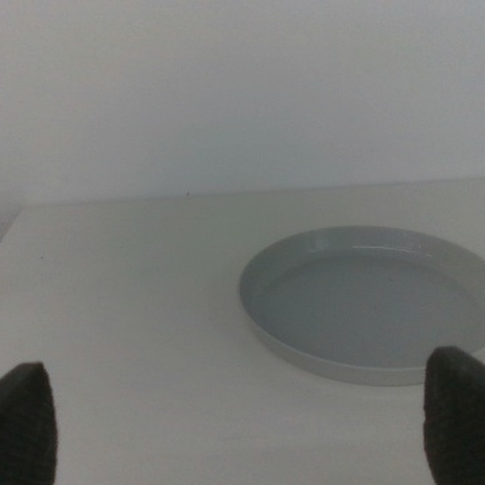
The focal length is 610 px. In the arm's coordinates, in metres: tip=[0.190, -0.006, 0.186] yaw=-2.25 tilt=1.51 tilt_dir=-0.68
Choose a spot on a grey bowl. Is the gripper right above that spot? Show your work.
Grey bowl: at (364, 295)
Where the gripper would land: below the picture
Offset right in the picture ≈ 0.095 m
Offset up in the picture ≈ 0.296 m
Picture right, in the arm's axes = (cos(yaw), sin(yaw)) = (cos(-2.25), sin(-2.25)) = (-0.628, -0.778)
Picture up, in the arm's axes = (-sin(yaw), cos(yaw)) = (0.778, -0.628)
Move = offset right · picture right + offset up · picture up = 0.095 · (-0.628, -0.778) + 0.296 · (0.778, -0.628) = (0.171, -0.260) m
New position = tip + move = (0.190, -0.006) + (0.171, -0.260) = (0.361, -0.266) m
Distance to move = √(0.171² + (-0.260)²) = 0.311 m
Lined up (within 0.02 m)? 0.311 ≥ 0.02, so no
